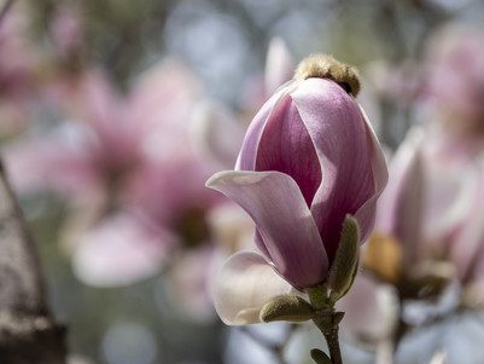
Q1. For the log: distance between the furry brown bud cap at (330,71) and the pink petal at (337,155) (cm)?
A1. 2.9cm

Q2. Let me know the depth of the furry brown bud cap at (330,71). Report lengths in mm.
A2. 390mm

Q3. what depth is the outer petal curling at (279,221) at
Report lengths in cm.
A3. 38.1cm

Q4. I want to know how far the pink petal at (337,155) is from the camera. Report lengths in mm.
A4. 379mm

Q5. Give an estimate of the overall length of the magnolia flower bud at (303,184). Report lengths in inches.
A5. 3.3in

